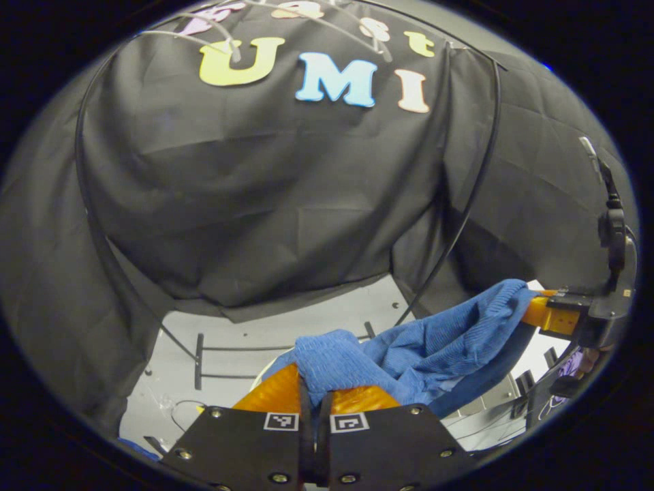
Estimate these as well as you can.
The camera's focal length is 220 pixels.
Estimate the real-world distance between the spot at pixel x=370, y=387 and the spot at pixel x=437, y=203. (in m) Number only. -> 0.499
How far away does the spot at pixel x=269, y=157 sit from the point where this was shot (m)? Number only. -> 0.341
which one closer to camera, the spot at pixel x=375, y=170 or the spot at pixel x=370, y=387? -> spot at pixel x=370, y=387
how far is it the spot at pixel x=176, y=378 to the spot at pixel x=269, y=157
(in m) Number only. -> 0.566
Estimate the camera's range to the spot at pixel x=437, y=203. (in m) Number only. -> 0.477
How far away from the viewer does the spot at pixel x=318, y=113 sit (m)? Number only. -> 0.325
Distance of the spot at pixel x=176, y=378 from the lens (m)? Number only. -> 0.309
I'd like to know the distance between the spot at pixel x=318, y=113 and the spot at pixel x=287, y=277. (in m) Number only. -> 0.390
